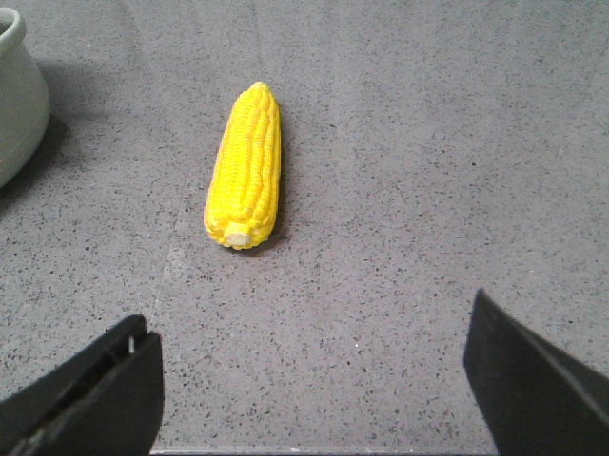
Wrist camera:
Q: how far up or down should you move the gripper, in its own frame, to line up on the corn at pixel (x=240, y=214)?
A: down by 0.036 m
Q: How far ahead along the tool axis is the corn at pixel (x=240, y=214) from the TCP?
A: 0.193 m
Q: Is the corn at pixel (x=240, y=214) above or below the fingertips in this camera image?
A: above
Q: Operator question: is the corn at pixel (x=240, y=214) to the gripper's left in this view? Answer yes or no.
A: yes
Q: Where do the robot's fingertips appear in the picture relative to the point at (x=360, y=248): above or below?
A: below
